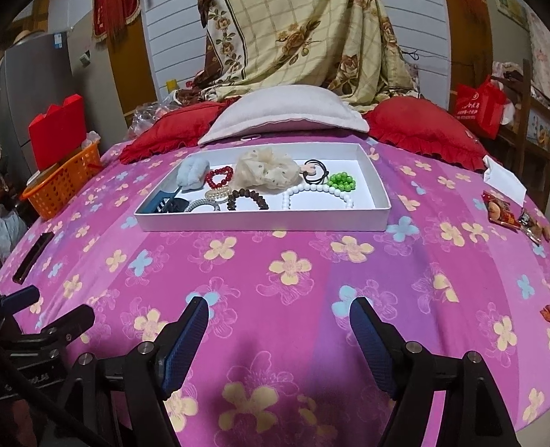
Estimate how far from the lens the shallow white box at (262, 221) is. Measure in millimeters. From where the picture was taken, the shallow white box at (262, 221) is about 262 mm away.
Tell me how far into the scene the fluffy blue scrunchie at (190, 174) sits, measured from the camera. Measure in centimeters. The fluffy blue scrunchie at (190, 174) has a depth from the camera of 36 cm.
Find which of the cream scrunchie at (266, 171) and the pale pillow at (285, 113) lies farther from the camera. Of the cream scrunchie at (266, 171) and the pale pillow at (285, 113), the more remote from the camera is the pale pillow.
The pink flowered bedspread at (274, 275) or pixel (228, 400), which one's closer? Of the pink flowered bedspread at (274, 275) and pixel (228, 400), the one nearer the lens is pixel (228, 400).
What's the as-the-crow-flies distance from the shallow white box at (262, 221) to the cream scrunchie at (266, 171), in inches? The distance of the shallow white box at (262, 221) from the cream scrunchie at (266, 171) is about 4 in.
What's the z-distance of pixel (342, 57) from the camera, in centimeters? The z-distance from the camera to pixel (342, 57) is 81 cm.
